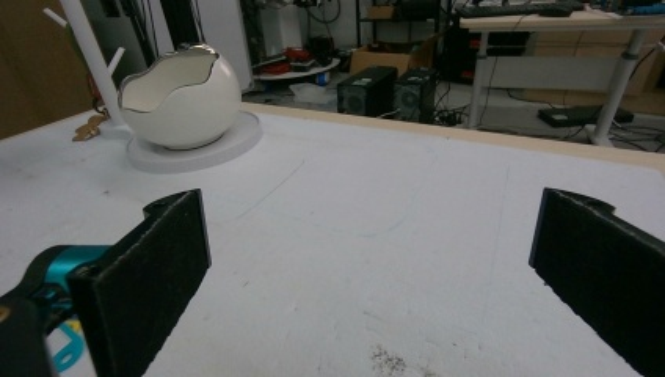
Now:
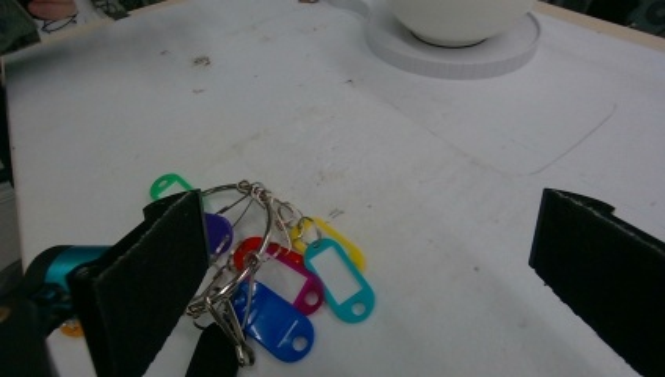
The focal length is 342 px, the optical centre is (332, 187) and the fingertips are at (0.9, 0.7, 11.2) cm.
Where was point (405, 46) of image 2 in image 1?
[156, 156]
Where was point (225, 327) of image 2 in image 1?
out of view
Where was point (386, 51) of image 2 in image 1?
[141, 163]
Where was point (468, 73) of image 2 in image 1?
[205, 163]
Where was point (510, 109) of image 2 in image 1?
[234, 179]
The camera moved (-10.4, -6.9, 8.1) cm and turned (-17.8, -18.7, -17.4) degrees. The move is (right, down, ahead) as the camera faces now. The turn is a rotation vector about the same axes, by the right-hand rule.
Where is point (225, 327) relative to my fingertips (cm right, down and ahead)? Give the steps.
In image 1: out of view, so can't triangulate
Depth: about 15.7 cm
Right of the camera = (x - centre x) * depth / focal length = (225 - 332) * 15.7 / 342 = -4.9 cm
Down from the camera = (y - centre y) * depth / focal length = (327 - 187) * 15.7 / 342 = 6.4 cm
From the fingertips = (right, down, depth) - fingertips = (-4.9, 6.4, 15.7) - (0.9, 0.7, 11.2) = (-5.8, 5.7, 4.5) cm
Between the fingers? no
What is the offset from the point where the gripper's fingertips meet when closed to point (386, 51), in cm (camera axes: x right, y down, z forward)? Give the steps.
In image 1: (141, 163)
Lens distortion: small
Without the rotation = (141, 163) rotated by (17.8, 18.7, 17.4) degrees = (288, 20)
Shift in x = 288 - 386 = -98 px
Pixels from centre = 288 - 332 = -44 px
Depth = (focal length * move right - pixels from centre * move ahead) / shift = (342 * (-10.4) - (-44) * 8.1) / (-98) = (-3556.8 - (-356.4)) / (-98) = -3200.4 / (-98) = 32.7 cm
Right of the camera = (x - centre x) * depth / focal length = (386 - 332) * 32.7 / 342 = 5.2 cm
Down from the camera = (y - centre y) * depth / focal length = (51 - 187) * 32.7 / 342 = -13.0 cm
From the fingertips = (right, down, depth) - fingertips = (5.2, -13.0, 32.7) - (0.9, 0.7, 11.2) = (4.3, -13.7, 21.5) cm
Between the fingers? no
